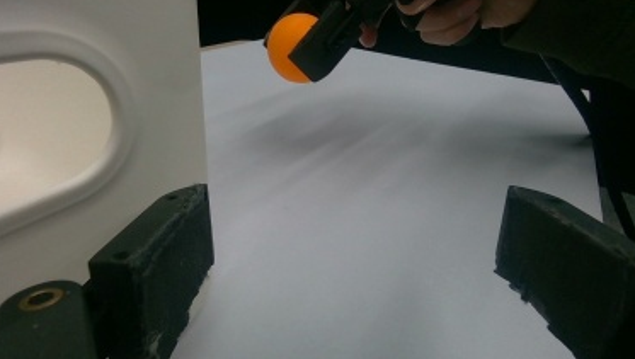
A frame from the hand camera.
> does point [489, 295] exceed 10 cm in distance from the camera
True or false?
true
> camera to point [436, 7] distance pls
about 24.0 cm
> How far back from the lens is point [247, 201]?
about 23.4 cm
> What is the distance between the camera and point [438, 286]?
about 18.3 cm
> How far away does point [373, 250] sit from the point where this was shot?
about 20.2 cm
